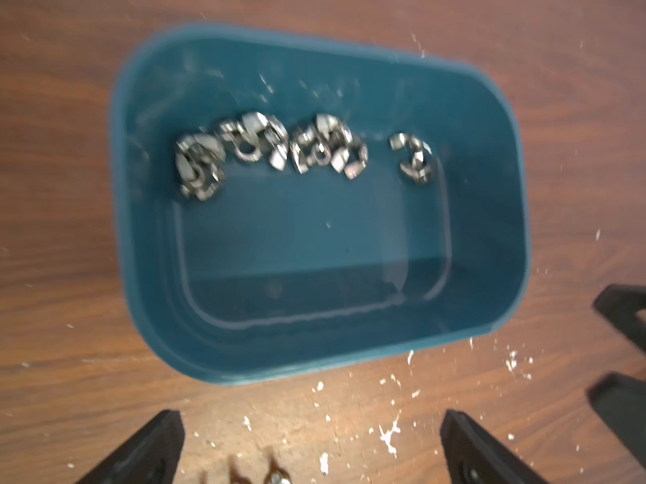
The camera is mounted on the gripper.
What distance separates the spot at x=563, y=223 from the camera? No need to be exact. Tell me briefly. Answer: Looking through the camera, the spot at x=563, y=223 is about 32 centimeters away.
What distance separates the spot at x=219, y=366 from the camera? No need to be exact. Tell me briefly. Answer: Looking through the camera, the spot at x=219, y=366 is about 12 centimeters away.
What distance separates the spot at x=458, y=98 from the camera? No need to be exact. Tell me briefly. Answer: Looking through the camera, the spot at x=458, y=98 is about 21 centimeters away.
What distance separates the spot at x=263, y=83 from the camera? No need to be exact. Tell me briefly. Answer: Looking through the camera, the spot at x=263, y=83 is about 17 centimeters away.
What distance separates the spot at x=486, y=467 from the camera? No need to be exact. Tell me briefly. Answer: Looking through the camera, the spot at x=486, y=467 is about 7 centimeters away.
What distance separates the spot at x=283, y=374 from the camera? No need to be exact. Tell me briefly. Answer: Looking through the camera, the spot at x=283, y=374 is about 13 centimeters away.
